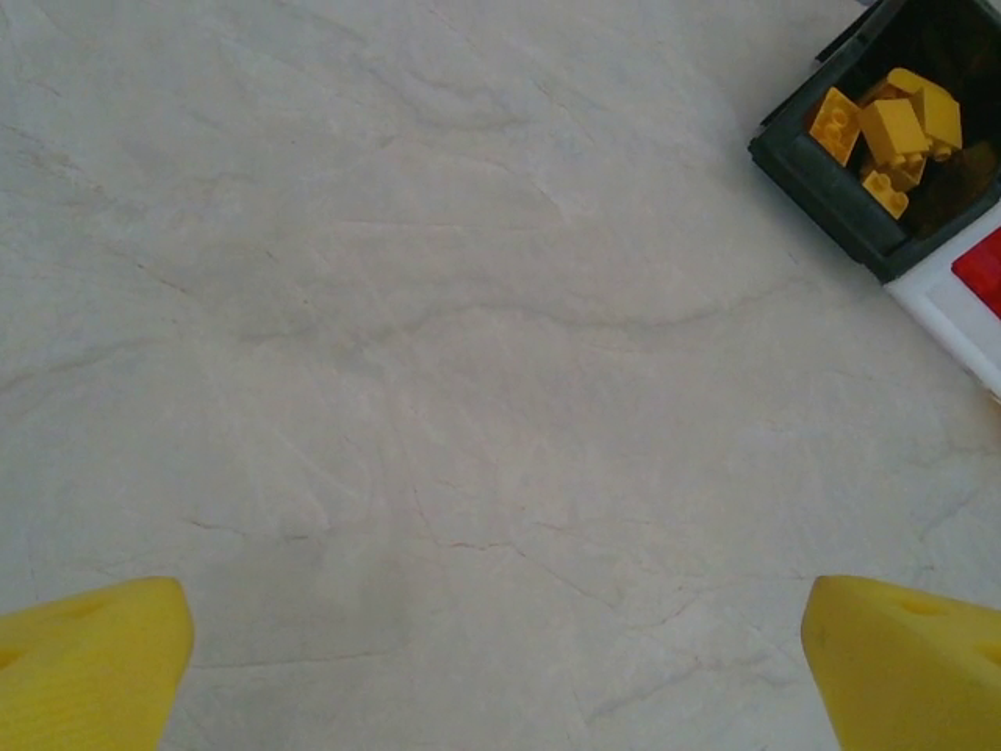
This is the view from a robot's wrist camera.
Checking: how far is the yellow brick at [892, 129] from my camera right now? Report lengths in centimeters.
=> roughly 38 centimeters
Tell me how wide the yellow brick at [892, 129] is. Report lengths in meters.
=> roughly 0.03 meters
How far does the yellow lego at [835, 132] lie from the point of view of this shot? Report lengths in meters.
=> roughly 0.39 meters
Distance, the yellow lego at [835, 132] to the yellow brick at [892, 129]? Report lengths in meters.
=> roughly 0.03 meters
